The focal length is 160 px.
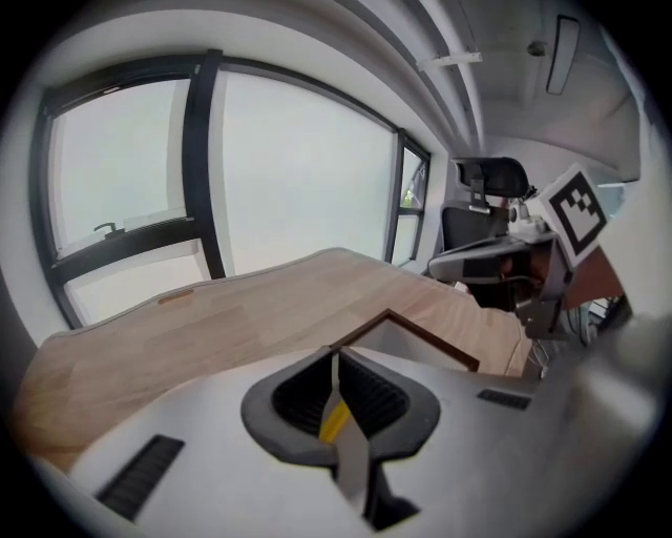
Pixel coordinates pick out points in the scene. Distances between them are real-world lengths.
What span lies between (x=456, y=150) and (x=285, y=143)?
8.808 feet

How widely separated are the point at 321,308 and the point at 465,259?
29.1 cm

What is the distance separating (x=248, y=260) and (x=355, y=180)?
40.46 inches

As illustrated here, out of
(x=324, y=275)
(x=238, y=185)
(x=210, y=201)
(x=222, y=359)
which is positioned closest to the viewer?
(x=222, y=359)

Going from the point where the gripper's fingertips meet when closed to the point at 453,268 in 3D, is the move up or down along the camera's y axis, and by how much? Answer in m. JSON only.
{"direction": "up", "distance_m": 0.053}

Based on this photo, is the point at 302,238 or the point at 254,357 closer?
the point at 254,357

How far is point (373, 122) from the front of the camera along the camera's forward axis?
1106mm

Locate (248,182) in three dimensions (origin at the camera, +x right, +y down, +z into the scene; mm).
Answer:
(-470, -464, 731)

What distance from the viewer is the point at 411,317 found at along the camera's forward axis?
0.319m

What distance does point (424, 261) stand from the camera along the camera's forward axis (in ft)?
8.118

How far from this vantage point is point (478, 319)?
29.2 centimetres

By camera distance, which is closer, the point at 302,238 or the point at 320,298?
the point at 320,298

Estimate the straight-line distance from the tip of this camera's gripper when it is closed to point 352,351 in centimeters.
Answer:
1.4

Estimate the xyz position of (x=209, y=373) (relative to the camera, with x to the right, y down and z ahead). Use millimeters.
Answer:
(-198, 166, 183)

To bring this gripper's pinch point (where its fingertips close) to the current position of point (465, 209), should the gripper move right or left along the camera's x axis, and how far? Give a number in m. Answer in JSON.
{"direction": "right", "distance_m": 0.596}

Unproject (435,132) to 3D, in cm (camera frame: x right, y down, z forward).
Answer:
(107.6, -146.7, 123.4)

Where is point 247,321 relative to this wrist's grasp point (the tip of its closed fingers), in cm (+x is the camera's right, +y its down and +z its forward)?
(-19.4, 5.8, 19.0)

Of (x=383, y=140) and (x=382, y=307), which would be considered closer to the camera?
(x=382, y=307)

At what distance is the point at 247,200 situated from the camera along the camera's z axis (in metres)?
0.764

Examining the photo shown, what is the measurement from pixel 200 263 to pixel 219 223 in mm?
228

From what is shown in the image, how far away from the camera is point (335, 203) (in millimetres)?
1169

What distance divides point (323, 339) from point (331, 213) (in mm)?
1063

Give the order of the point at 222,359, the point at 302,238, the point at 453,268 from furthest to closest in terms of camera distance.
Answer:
the point at 302,238, the point at 222,359, the point at 453,268

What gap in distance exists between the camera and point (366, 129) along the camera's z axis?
1097 millimetres

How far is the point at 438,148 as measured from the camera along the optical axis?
1.570 meters

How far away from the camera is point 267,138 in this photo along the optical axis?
0.696m

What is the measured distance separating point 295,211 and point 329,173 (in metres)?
0.381
